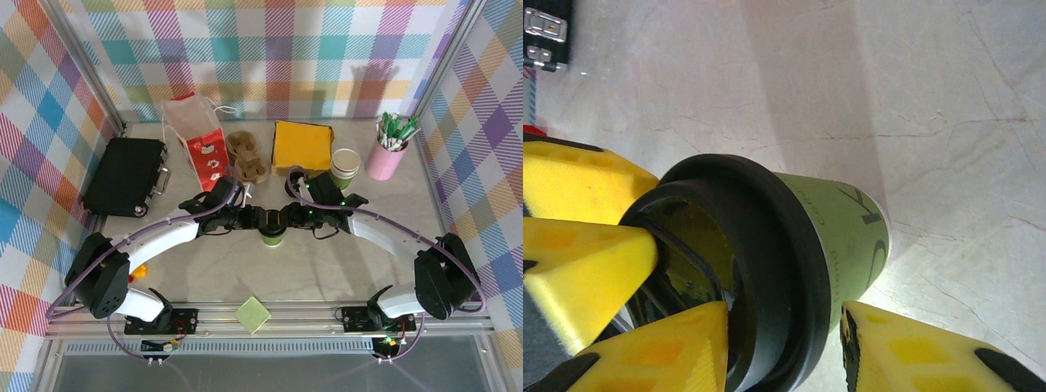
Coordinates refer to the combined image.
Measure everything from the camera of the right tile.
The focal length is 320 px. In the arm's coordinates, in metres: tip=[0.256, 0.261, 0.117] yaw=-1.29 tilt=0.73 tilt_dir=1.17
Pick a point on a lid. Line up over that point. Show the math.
Lid: pixel (784, 246)
Spot straight below the gripper: (785, 318)
Gap right in the picture ≈ 0.001 m
Gap up in the picture ≈ 0.022 m
Picture right, in the arm's axes = (cos(yaw), sin(yaw)) = (cos(-1.29), sin(-1.29)) = (0.277, -0.961)
Picture up, in the arm's axes = (-sin(yaw), cos(yaw)) = (0.961, 0.277)
Move = gap right × picture right + gap up × picture up = 0.001 × (0.277, -0.961) + 0.022 × (0.961, 0.277) = (0.021, 0.005) m
New position = tip + move = (0.256, 0.261) + (0.021, 0.005) = (0.277, 0.266) m
Distance to move = √(0.021² + 0.005²) = 0.022 m
Lined up before moving (within 0.02 m)? 0.022 ≥ 0.02, so no
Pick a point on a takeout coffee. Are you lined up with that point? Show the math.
Takeout coffee: pixel (850, 237)
Spot straight below the gripper: (785, 318)
Gap right in the picture ≈ 0.006 m
Gap up in the picture ≈ 0.020 m
Picture right, in the arm's axes = (cos(yaw), sin(yaw)) = (cos(-1.29), sin(-1.29)) = (0.277, -0.961)
Picture up, in the arm's axes = (-sin(yaw), cos(yaw)) = (0.961, 0.277)
Move = gap right × picture right + gap up × picture up = 0.006 × (0.277, -0.961) + 0.020 × (0.961, 0.277) = (0.021, 0.000) m
New position = tip + move = (0.256, 0.261) + (0.021, 0.000) = (0.277, 0.261) m
Distance to move = √(0.021² + 0.000²) = 0.021 m
Lined up (within 0.02 m)? 0.021 ≥ 0.02, so no
